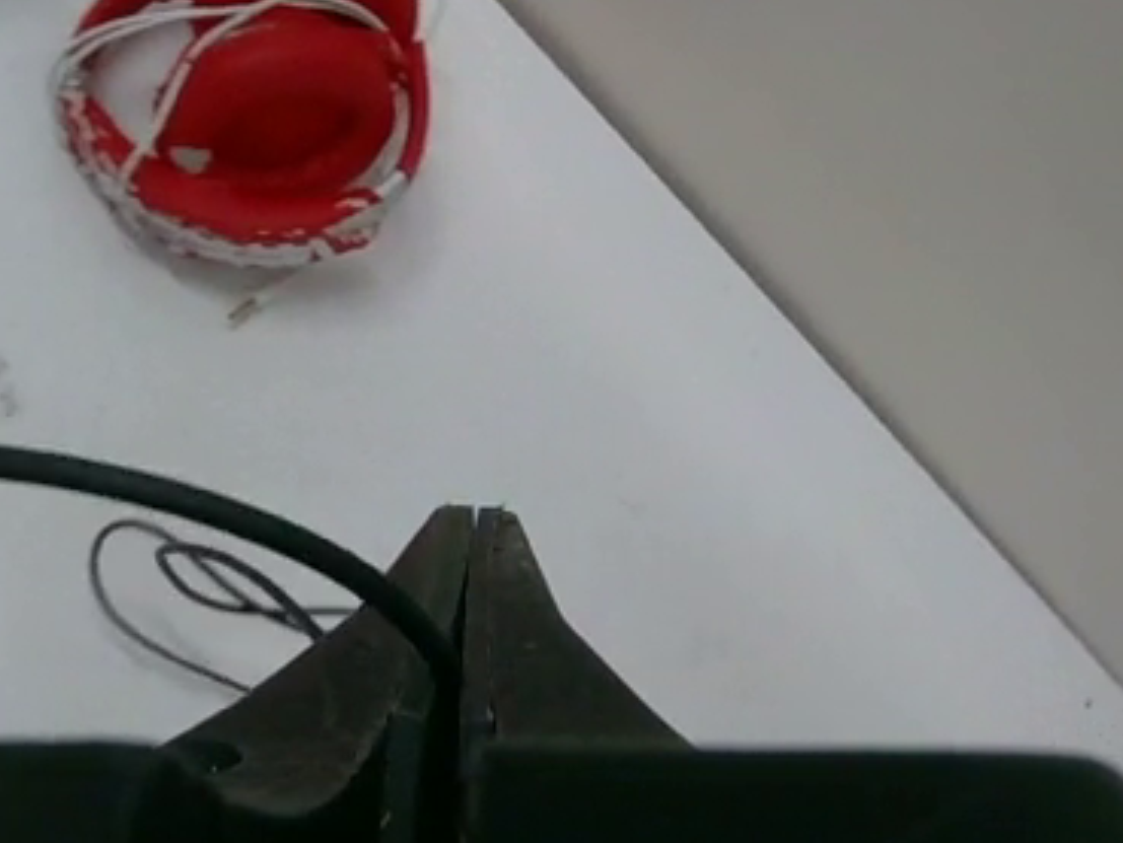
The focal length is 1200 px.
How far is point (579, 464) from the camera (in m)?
0.527
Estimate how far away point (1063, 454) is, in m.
0.553
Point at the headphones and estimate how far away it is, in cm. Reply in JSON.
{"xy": [281, 147], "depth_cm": 46.8}
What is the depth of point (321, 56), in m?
0.448
